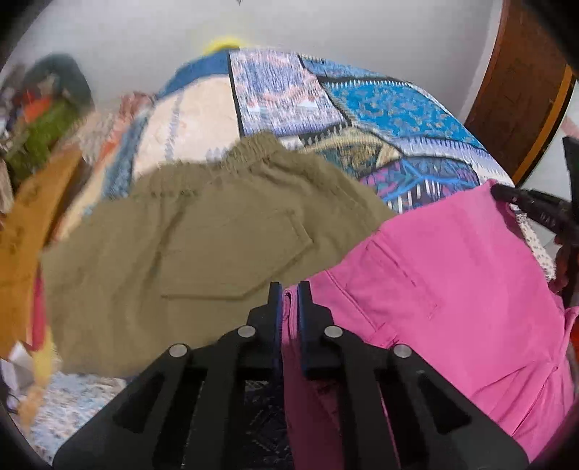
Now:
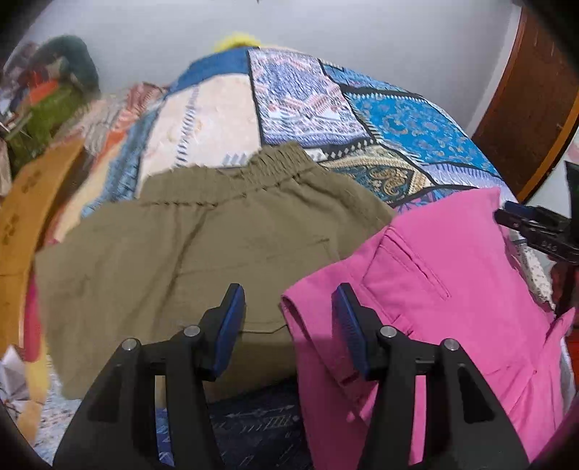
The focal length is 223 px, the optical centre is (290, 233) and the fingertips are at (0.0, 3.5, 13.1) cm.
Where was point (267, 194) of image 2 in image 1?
[239, 178]
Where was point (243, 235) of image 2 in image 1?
[217, 214]
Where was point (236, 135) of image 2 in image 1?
[217, 131]
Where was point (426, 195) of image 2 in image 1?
[393, 166]
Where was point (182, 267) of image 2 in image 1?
[166, 249]
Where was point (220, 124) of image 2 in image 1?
[203, 122]
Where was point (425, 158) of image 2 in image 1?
[397, 133]
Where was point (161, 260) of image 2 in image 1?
[146, 244]
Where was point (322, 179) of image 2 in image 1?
[289, 158]
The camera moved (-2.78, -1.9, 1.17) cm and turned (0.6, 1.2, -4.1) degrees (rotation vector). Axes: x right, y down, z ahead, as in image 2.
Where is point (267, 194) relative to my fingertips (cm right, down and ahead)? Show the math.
Same point in image 1: (239, 178)
Lens distortion: small
Without the rotation = (239, 178) rotated by (-0.6, -1.2, 4.1) degrees = (238, 177)
Shift in x = 238 - 267 = -29 px
Pixels from centre = 238 - 290 = -52 px
Depth = (focal length * move right - pixels from centre * move ahead) / shift = (223 * (-2.78) - (-52) * 1.17) / (-29) = (-619.94 - (-60.84)) / (-29) = -559.1 / (-29) = 19.3 cm
Right of the camera = (x - centre x) * depth / focal length = (267 - 290) * 19.3 / 223 = -2.0 cm
Down from the camera = (y - centre y) * depth / focal length = (194 - 233) * 19.3 / 223 = -3.4 cm
Offset = (right, down, depth) - fingertips = (-2.0, -3.4, 19.3) - (0.0, 3.5, 13.1) = (-2.0, -6.9, 6.2) cm
Would closing now pinch that exact spot? no
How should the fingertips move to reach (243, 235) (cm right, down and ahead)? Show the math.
Same point in image 1: (217, 214)
Lens distortion: small
Without the rotation = (217, 214) rotated by (-0.6, -1.2, 4.1) degrees = (213, 211)
Shift in x = 213 - 243 = -30 px
Pixels from centre = 213 - 290 = -77 px
Depth = (focal length * move right - pixels from centre * move ahead) / shift = (223 * (-2.78) - (-77) * 1.17) / (-30) = (-619.94 - (-90.09)) / (-30) = -529.85 / (-30) = 17.7 cm
Right of the camera = (x - centre x) * depth / focal length = (243 - 290) * 17.7 / 223 = -3.7 cm
Down from the camera = (y - centre y) * depth / focal length = (235 - 233) * 17.7 / 223 = 0.2 cm
Offset = (right, down, depth) - fingertips = (-3.7, 0.2, 17.7) - (0.0, 3.5, 13.1) = (-3.7, -3.3, 4.6) cm
Would closing now pinch that exact spot? no
